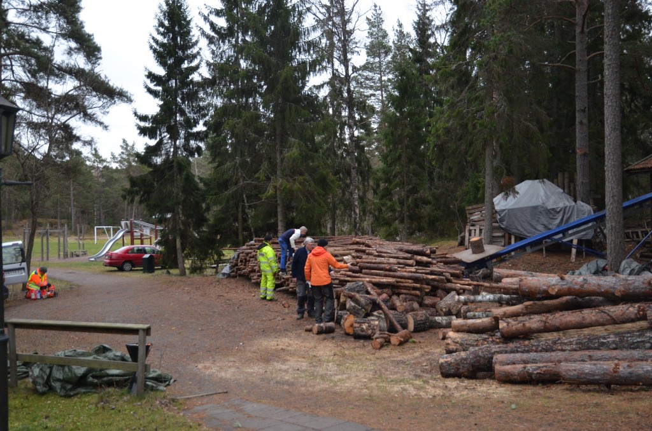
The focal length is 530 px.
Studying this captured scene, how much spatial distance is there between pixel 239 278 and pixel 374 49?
82.2ft

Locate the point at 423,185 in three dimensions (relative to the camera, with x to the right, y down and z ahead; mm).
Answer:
(5935, -1810, 32281)

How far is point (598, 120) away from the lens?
2653 cm

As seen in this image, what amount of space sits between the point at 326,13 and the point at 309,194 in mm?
10209

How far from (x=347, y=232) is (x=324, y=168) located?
46.7 feet

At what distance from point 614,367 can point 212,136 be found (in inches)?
1029

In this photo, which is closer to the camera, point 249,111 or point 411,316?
point 411,316

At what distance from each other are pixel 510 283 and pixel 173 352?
22.4ft

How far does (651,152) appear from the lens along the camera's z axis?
88.2ft

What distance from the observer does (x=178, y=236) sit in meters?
26.3

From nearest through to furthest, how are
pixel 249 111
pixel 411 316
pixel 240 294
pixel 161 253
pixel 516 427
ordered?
pixel 516 427, pixel 411 316, pixel 240 294, pixel 249 111, pixel 161 253

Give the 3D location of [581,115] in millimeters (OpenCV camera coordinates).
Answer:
(9996, -3931, 20703)

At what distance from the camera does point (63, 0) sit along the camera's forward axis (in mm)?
21750

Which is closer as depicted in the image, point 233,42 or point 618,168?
point 618,168

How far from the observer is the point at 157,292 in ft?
66.0

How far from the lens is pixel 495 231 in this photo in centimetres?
2470

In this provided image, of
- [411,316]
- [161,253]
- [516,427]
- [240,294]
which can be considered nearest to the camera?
[516,427]

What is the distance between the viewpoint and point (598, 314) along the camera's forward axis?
818cm

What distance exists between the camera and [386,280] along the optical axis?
44.2ft

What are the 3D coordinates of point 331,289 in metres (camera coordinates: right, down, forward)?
(0.13, 1.81, 12.88)

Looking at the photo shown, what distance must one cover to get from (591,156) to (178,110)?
2020 centimetres

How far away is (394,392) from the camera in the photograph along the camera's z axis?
25.3ft

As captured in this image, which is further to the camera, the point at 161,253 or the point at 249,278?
the point at 161,253
